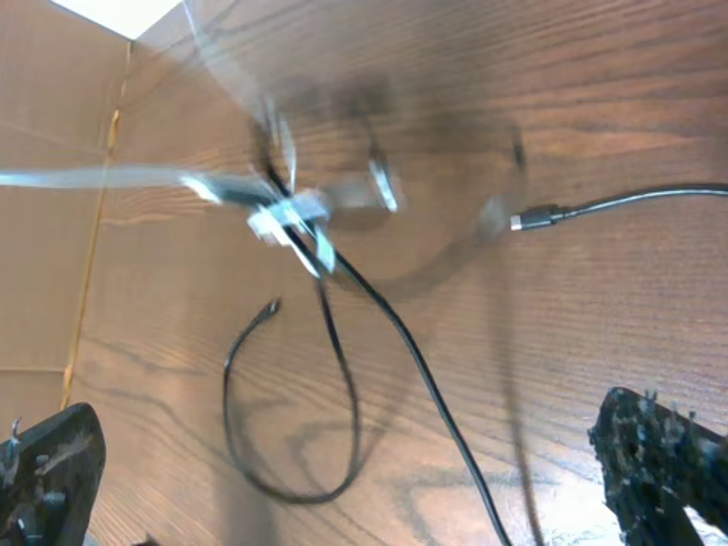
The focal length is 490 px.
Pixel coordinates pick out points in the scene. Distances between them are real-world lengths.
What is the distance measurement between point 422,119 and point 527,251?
13.5 cm

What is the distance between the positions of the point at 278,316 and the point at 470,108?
240 millimetres

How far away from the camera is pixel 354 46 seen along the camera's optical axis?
0.437 metres

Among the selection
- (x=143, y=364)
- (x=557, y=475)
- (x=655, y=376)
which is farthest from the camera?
(x=143, y=364)

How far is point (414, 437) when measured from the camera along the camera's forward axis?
330 mm

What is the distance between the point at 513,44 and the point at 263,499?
406mm

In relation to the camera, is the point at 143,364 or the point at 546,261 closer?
the point at 546,261

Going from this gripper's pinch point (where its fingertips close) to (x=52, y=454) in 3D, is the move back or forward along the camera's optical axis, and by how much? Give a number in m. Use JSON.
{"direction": "back", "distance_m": 0.020}

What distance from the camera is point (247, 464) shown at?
444 millimetres

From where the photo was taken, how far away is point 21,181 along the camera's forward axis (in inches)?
29.32

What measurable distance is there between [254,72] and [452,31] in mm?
269

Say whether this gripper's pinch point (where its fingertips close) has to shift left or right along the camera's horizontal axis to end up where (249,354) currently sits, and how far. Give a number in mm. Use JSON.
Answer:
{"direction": "left", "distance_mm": 105}

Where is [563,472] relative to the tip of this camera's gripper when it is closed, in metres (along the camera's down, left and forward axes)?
(0.071, -0.111, 0.171)

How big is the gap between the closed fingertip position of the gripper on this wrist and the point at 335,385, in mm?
296

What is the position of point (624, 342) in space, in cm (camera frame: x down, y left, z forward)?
(3.5, -13.2, 25.6)

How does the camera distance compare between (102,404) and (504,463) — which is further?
(102,404)

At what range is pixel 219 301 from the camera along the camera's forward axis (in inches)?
20.43

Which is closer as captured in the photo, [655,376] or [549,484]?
[655,376]

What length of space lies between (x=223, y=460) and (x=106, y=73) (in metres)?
0.719

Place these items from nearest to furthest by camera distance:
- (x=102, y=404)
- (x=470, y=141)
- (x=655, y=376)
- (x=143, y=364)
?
(x=655, y=376), (x=470, y=141), (x=143, y=364), (x=102, y=404)

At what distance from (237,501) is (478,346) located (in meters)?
0.284

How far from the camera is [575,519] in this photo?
0.848 feet

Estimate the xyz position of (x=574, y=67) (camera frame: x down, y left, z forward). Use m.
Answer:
(-0.122, -0.124, 0.297)

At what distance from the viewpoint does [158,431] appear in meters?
0.566

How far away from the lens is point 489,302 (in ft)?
1.017

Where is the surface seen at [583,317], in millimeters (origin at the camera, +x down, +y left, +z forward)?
(24, -118, 272)

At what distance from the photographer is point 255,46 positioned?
554mm
